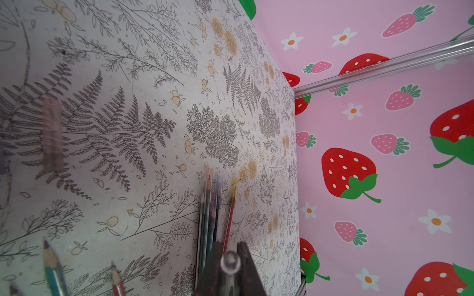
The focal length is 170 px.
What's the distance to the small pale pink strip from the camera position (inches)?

4.6 inches

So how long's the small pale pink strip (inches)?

1.9 inches

